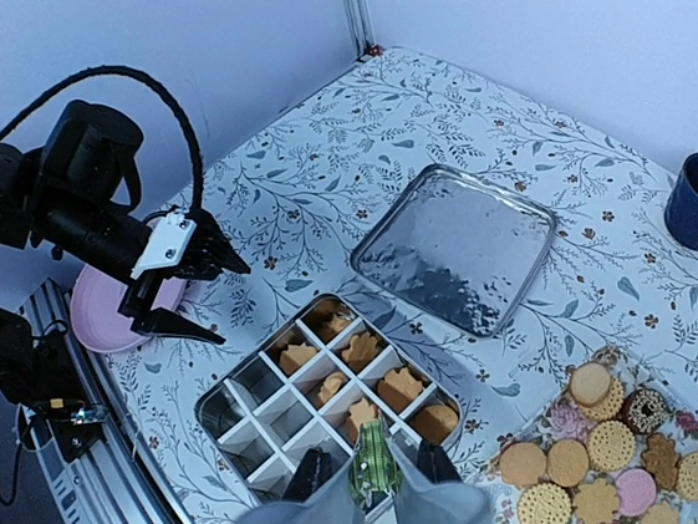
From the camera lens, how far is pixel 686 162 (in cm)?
35.8

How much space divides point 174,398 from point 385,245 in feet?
0.973

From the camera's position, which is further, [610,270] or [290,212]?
[290,212]

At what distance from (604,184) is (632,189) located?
0.041 m

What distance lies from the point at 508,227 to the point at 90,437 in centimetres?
55.0

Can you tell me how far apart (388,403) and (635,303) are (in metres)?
0.279

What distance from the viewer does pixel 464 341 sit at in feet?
1.324

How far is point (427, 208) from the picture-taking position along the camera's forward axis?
50.0cm

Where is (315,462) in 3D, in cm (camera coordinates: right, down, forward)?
(-0.8, 4.5, 8.9)

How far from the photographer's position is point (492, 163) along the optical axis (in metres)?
0.522

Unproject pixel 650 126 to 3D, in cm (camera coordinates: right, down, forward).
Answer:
(41.0, -18.2, 45.6)

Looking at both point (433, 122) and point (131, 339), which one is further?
point (433, 122)

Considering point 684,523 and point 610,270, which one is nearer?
point 684,523

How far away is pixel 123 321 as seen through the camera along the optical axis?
1.632 feet

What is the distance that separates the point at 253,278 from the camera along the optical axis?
0.500m

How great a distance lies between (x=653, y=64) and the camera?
39.0 cm

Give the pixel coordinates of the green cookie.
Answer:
(371, 476)

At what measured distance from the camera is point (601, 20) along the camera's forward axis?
0.407 metres
